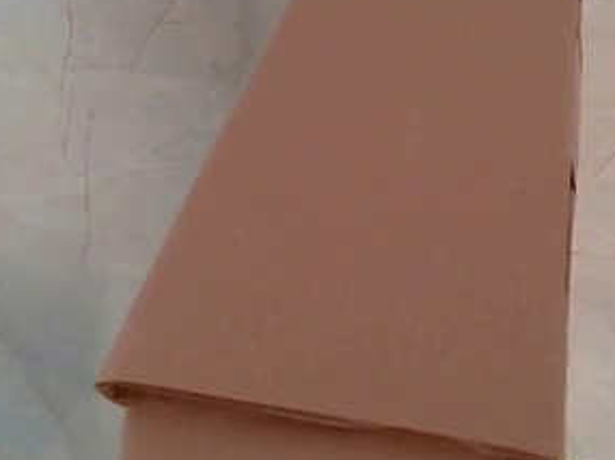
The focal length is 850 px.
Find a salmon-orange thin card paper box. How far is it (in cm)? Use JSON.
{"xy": [337, 366], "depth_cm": 7.3}
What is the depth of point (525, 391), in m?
0.07
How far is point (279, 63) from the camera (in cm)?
10.3
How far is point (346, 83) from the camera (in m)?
0.10
